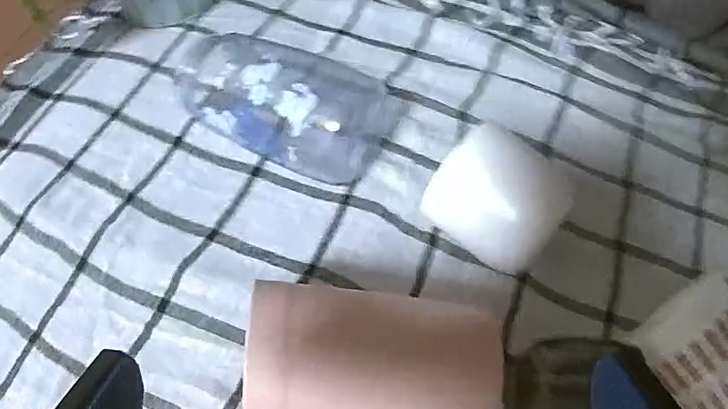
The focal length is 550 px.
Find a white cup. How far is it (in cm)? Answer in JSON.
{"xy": [499, 199], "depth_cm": 26.6}
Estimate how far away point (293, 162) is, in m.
0.302
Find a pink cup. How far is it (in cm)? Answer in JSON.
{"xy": [340, 367], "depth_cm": 20.1}
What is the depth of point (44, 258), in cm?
28.6
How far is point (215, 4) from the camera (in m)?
0.441
